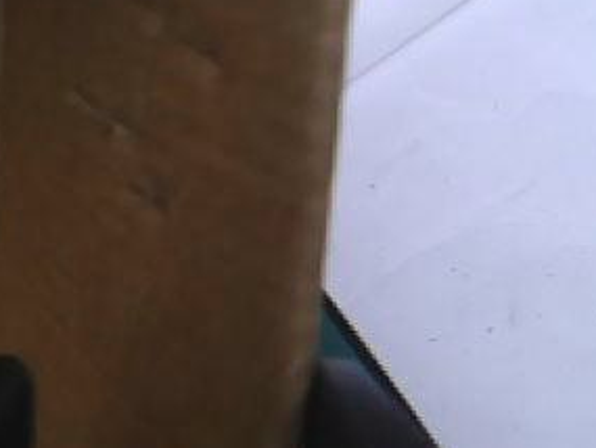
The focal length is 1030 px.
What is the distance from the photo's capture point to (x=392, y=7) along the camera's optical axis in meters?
0.394

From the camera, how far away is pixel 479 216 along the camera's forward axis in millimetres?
391

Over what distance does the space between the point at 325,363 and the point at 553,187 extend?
287 mm

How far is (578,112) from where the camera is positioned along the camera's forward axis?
15.53 inches

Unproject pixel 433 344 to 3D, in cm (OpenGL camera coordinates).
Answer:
(4.8, -4.3, -38.8)

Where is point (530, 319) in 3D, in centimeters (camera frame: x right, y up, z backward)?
(8.2, -3.4, -39.0)

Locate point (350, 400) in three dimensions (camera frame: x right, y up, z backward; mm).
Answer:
(5, -18, -110)

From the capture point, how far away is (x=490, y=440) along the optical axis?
38.7cm

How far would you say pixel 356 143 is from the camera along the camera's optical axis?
38.9 centimetres

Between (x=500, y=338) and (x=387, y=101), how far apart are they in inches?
3.71

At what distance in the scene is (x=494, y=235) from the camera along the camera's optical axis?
39.1cm

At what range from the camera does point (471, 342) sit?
0.389 metres

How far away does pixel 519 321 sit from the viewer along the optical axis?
0.390m

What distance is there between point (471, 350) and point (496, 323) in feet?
0.044

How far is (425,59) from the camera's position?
39.1 cm
